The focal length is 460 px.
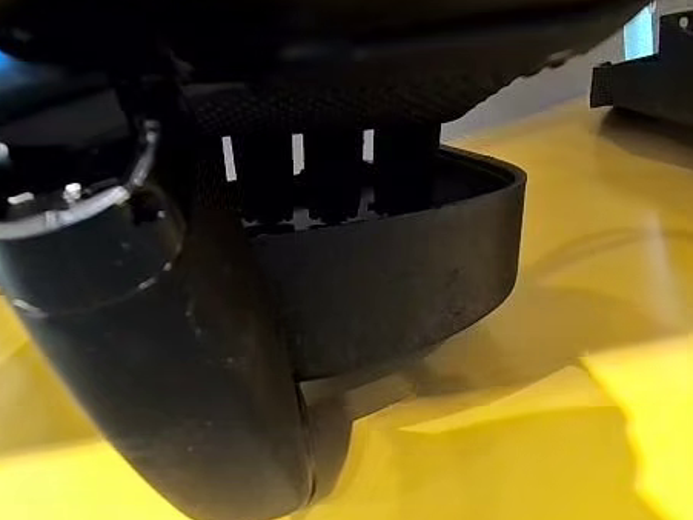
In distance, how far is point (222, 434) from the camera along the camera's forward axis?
62mm

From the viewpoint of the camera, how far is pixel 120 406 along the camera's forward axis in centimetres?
5.6

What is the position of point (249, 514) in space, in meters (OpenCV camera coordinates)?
(-0.016, 0.043, 0.073)

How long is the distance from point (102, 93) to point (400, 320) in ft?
0.187

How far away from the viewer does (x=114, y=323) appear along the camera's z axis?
0.050 metres

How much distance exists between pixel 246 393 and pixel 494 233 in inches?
2.08

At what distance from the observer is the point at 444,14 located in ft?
0.173

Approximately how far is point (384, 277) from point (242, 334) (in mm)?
28

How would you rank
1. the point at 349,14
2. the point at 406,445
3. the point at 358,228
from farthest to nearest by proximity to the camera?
the point at 406,445, the point at 358,228, the point at 349,14

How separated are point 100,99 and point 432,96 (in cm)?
4.6

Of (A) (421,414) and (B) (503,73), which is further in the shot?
(A) (421,414)

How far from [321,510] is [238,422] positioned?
0.047 meters

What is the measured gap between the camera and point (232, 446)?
64mm

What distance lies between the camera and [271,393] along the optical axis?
6.7 centimetres

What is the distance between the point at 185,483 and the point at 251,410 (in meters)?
0.017

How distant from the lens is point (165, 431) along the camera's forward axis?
0.195ft

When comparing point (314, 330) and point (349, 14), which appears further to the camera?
point (314, 330)

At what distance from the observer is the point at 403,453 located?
0.108m

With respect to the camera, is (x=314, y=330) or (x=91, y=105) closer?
(x=91, y=105)

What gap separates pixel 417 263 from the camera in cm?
8.0

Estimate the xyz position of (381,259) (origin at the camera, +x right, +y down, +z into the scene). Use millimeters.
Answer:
(6, 0, 78)

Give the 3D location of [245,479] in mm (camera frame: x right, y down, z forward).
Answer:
(-16, 34, 68)

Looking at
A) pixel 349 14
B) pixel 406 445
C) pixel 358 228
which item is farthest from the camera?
pixel 406 445
